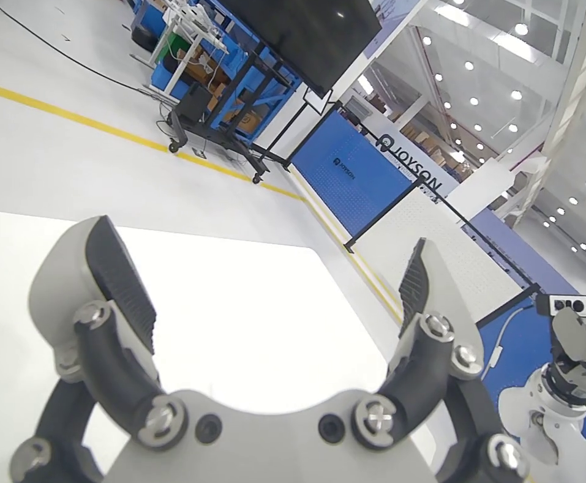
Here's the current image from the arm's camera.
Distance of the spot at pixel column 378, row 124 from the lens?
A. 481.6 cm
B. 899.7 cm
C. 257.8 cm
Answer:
A.
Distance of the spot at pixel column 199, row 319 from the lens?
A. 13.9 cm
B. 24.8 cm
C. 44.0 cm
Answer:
C.
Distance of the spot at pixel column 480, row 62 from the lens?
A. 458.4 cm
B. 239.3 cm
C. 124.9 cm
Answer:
A.
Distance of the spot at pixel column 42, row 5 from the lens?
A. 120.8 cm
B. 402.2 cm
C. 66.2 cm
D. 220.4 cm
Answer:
D.
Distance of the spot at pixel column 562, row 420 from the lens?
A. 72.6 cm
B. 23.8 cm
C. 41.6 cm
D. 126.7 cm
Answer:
C.
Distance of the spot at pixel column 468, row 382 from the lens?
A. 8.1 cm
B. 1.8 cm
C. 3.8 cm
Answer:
A.
